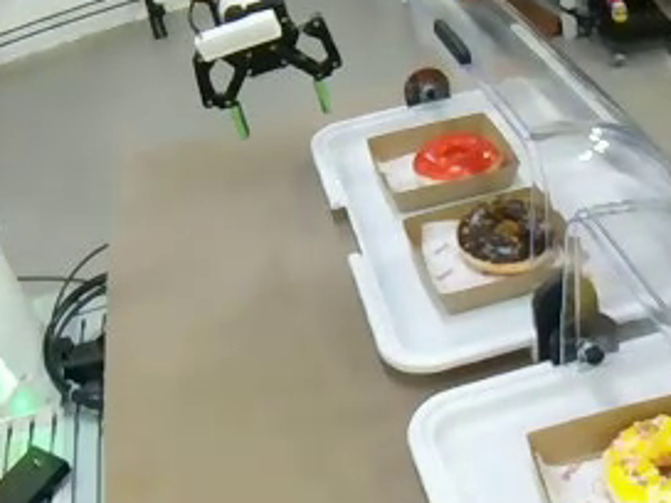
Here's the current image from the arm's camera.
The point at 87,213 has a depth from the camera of 275.2 cm.
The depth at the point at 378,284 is 83.7 cm.
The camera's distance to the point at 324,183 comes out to 97.6 cm.
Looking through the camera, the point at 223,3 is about 82.2 cm away.
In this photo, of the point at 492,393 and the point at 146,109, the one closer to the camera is the point at 492,393.
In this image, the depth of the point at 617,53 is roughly 312.6 cm.
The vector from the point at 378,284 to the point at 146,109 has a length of 263.9 cm.
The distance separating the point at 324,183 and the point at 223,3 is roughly 24.1 cm.
